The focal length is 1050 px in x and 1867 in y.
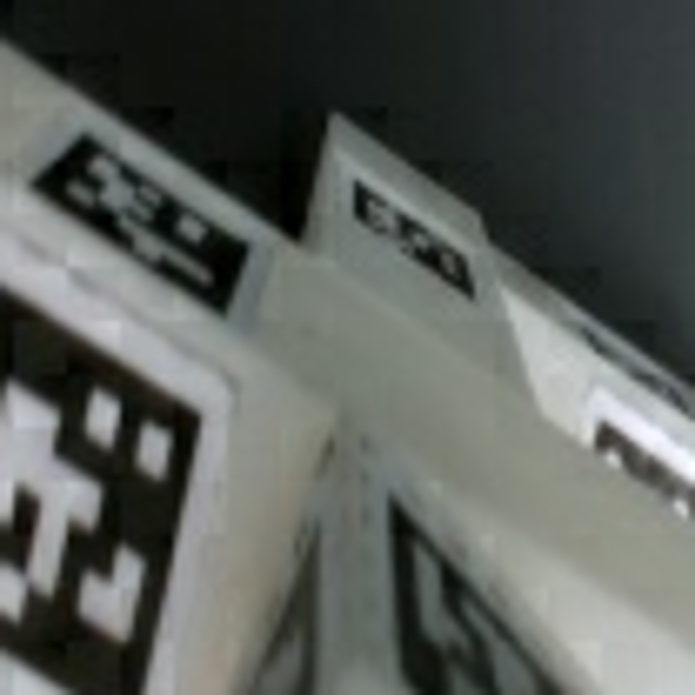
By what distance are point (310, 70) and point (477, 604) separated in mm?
114

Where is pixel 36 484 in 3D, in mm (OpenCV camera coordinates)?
(-29, 7, 101)

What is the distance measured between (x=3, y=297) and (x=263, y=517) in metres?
0.03

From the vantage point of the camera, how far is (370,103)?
0.638 ft

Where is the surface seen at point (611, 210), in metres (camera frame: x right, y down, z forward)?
(0.050, -0.015, 0.197)

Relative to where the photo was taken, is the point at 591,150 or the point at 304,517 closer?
the point at 304,517

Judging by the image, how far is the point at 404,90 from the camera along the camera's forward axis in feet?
0.64

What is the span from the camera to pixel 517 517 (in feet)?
0.34

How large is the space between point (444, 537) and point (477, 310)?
6.4 cm

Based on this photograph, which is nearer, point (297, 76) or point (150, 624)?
point (150, 624)

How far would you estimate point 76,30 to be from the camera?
0.19 meters

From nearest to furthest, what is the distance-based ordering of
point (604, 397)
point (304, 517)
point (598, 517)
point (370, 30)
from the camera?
point (304, 517)
point (598, 517)
point (604, 397)
point (370, 30)

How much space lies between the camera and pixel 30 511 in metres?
0.10

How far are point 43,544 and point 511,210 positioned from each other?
0.12 meters

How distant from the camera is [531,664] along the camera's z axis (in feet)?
0.29

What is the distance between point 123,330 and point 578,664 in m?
0.05

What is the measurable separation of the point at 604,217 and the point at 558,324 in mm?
28

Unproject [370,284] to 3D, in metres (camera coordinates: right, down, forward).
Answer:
(0.003, -0.005, 0.136)

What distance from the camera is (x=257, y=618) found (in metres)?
0.10

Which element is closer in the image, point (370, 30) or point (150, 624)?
point (150, 624)

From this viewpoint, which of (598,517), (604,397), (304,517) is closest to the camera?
(304,517)

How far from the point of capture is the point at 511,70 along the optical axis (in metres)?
0.19

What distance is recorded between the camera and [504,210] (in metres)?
0.20
